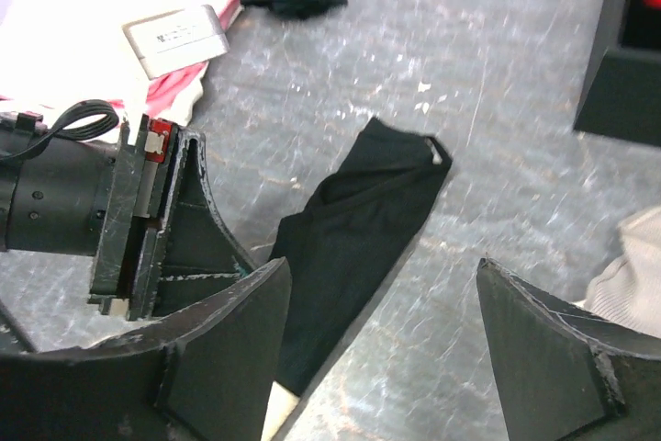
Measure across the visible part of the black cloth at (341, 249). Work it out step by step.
Physical size ≈ 7.7 cm
Endpoints: (293, 215), (383, 279)
Apparent size = sqrt((383 - 293)^2 + (279 - 215)^2) = 110 px
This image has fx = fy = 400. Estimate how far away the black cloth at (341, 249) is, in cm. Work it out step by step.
Depth = focal length * physical size / apparent size = 400 * 7.7 / 110 = 28.0 cm
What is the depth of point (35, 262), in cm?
32.1
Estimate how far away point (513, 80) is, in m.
0.346
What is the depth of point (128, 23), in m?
0.186
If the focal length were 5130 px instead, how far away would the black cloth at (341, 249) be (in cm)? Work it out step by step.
Depth = focal length * physical size / apparent size = 5130 * 7.7 / 110 = 359.1 cm
